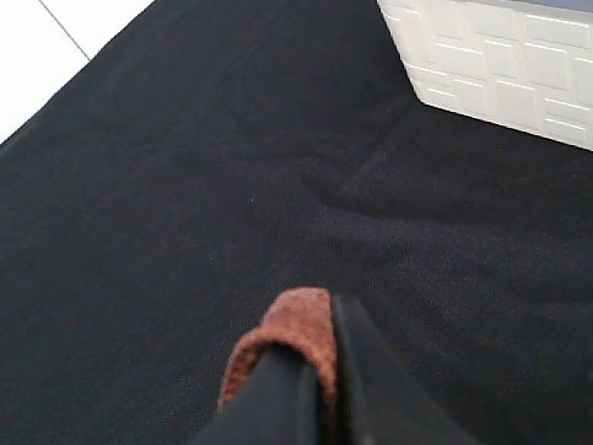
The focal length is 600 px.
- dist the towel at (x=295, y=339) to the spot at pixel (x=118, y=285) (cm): 68
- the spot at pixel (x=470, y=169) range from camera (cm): 64
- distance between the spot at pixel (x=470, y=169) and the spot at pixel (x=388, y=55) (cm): 23
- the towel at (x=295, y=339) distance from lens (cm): 10
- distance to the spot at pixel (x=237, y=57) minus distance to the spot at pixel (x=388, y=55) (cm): 12
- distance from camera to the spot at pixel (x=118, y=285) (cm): 75
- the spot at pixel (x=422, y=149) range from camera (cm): 68
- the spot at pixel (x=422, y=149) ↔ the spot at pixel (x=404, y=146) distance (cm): 2
